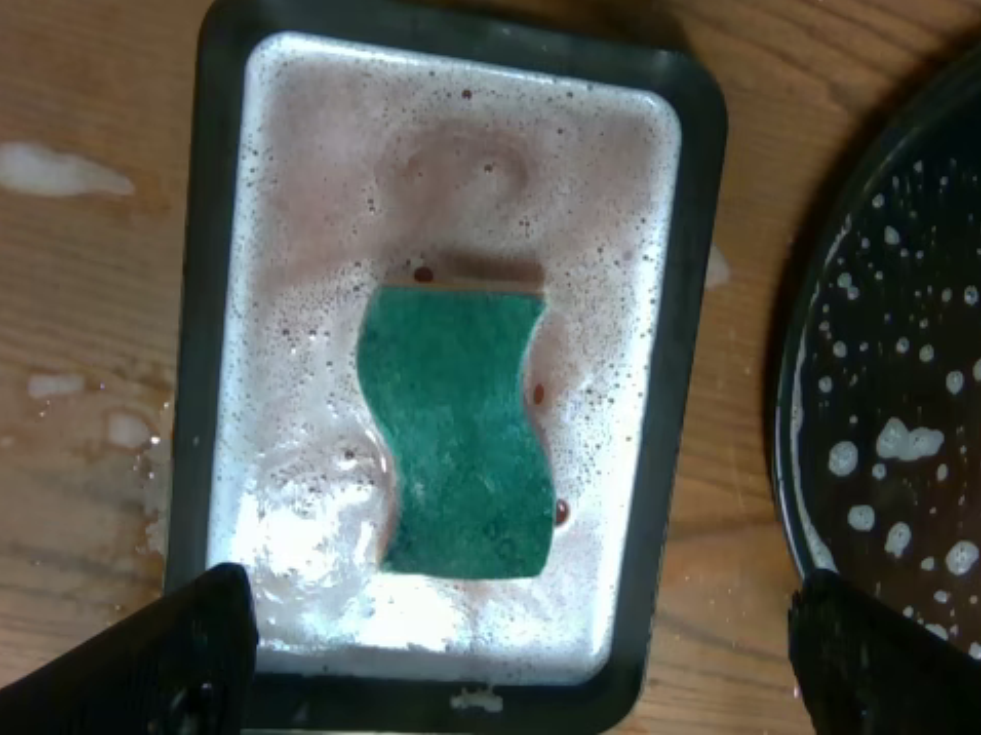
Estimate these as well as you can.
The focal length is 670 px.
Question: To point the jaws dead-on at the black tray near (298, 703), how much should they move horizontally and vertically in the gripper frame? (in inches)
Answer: left 3.6 in, down 6.6 in

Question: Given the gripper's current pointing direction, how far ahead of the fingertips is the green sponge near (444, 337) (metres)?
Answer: 0.161 m

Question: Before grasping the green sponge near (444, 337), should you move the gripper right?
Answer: no

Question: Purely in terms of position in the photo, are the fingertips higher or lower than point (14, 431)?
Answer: lower

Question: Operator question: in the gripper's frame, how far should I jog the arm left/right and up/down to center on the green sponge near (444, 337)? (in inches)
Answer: left 1.2 in, down 1.1 in

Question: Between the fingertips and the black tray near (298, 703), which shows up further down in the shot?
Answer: the black tray near (298, 703)

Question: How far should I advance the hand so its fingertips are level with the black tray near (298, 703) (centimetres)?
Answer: 10.9 cm

